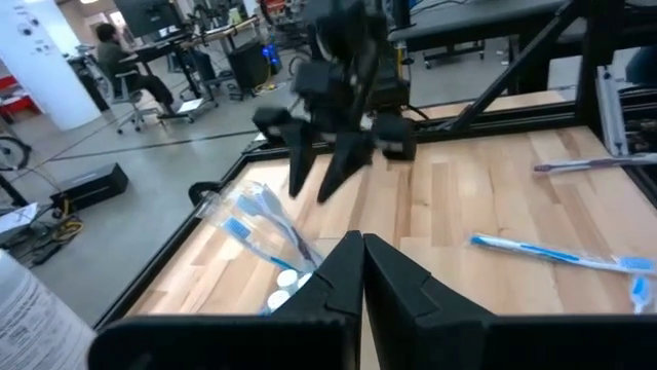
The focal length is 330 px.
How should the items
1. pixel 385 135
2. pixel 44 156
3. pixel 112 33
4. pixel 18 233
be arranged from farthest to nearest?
pixel 44 156
pixel 112 33
pixel 18 233
pixel 385 135

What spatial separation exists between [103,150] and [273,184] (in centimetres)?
440.5

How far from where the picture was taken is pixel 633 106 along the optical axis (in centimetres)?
58.6

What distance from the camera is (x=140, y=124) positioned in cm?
453.4

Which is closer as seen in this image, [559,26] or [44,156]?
[559,26]

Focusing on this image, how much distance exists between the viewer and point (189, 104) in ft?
14.17

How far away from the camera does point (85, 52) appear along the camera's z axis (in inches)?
177.17

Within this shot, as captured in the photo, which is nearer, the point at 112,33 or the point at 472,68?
the point at 472,68

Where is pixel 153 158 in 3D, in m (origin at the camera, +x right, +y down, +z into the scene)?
(-1.870, -0.308, 3.476)

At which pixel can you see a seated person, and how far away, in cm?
[114,63], 363.0 cm

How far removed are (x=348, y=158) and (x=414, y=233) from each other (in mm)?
199

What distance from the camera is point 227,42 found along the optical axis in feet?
14.52

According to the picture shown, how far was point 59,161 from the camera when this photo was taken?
4.15 meters

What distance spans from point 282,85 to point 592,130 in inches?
162.06

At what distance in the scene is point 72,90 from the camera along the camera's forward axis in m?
4.72

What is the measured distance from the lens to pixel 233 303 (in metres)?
0.47

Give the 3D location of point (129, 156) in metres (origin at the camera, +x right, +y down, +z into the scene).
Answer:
(-2.275, -0.354, 3.727)

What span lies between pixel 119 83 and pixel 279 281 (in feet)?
14.47
